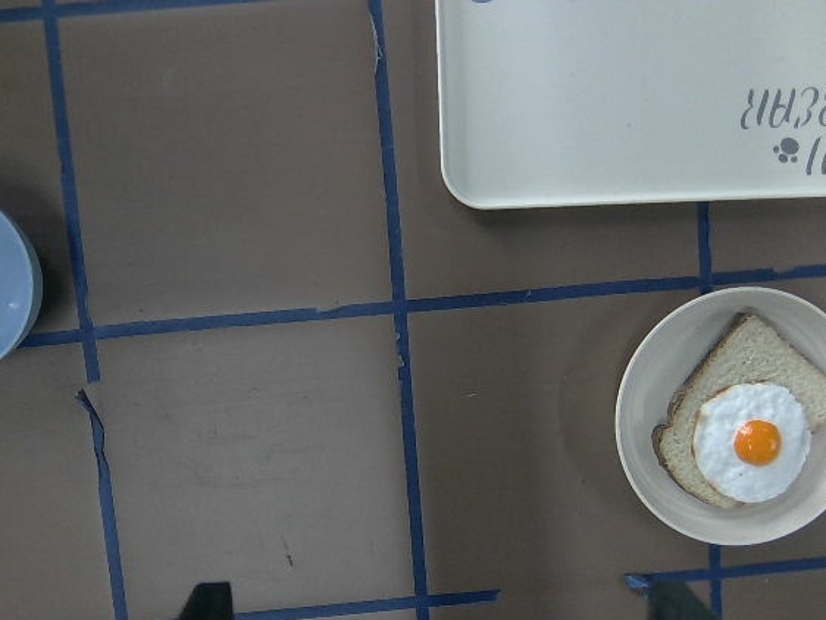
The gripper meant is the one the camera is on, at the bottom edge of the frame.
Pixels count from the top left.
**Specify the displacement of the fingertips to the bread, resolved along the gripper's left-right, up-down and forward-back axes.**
26 cm right, 2 cm up and 36 cm forward.

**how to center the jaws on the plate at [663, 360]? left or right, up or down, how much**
20 cm right and 1 cm up, then it's aligned.

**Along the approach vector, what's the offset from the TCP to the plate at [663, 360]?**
That'd be 37 cm.

